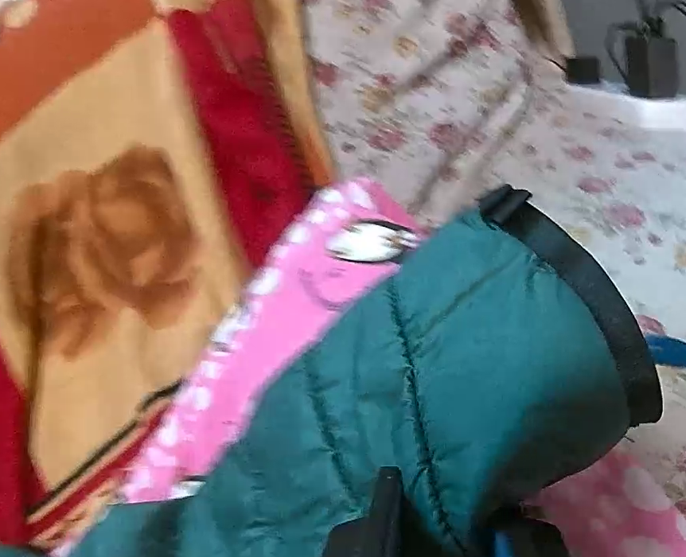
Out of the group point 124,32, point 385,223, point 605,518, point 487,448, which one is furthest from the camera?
point 124,32

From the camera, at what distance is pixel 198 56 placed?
1.125 feet

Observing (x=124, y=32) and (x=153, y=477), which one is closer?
(x=153, y=477)

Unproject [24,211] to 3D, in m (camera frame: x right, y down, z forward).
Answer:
(-0.270, -0.067, 0.349)

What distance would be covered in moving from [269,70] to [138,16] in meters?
0.132

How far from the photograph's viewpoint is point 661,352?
0.598 feet

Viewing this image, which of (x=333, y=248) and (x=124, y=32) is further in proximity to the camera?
(x=124, y=32)

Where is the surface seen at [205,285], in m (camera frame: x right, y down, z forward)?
(-0.099, 0.003, 0.344)

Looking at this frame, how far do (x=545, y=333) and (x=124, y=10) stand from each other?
422 millimetres

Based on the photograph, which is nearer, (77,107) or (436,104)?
(77,107)

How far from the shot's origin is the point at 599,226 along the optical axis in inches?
11.01

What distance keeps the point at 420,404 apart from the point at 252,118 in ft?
0.932

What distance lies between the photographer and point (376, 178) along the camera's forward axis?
388 mm

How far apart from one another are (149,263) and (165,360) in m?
0.076

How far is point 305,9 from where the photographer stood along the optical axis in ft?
1.289

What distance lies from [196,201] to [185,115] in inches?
2.69

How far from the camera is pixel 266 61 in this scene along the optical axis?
1.173ft

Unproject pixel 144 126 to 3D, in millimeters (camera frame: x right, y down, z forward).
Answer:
(-158, -122, 352)

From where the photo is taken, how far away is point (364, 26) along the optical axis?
401 millimetres

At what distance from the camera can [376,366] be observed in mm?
120

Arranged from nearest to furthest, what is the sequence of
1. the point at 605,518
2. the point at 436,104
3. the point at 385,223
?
the point at 605,518, the point at 385,223, the point at 436,104

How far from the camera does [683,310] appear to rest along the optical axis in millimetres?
196

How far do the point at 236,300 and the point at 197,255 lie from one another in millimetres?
47
